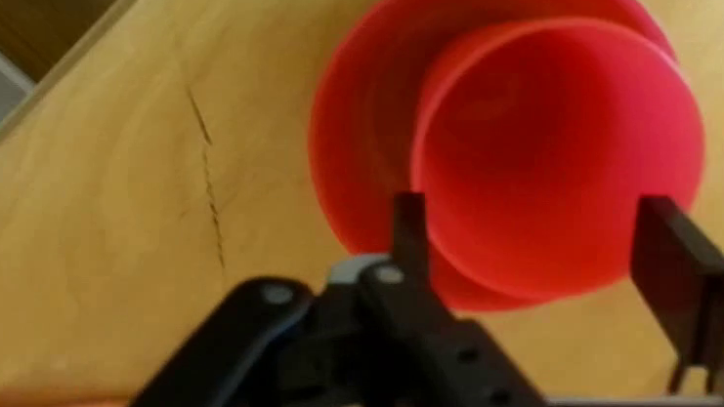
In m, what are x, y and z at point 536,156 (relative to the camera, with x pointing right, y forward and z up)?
(0.065, 0.264, 0.018)

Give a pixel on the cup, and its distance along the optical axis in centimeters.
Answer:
[550,150], 26.0 centimeters

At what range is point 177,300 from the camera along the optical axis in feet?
0.973

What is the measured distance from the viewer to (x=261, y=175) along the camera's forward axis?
10.91 inches

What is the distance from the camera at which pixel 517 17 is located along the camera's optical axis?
0.801 feet

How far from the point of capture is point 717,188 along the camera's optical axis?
0.942 feet

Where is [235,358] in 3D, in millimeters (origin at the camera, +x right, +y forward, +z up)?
(-17, 103, -22)

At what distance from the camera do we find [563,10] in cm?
23.0

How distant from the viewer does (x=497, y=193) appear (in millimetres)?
255

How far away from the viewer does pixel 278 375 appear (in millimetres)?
108

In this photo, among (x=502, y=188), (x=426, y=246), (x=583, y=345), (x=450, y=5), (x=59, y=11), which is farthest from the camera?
(x=59, y=11)

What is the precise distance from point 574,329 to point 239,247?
147 millimetres

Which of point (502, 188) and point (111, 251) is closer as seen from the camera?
point (502, 188)

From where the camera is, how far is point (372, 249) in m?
0.228

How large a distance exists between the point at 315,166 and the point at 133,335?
0.433 ft

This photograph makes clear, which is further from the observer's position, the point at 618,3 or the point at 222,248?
the point at 222,248

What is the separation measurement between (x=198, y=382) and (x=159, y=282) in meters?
0.204

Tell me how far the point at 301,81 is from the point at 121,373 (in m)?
0.146

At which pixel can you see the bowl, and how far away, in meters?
[355,140], 0.234 meters
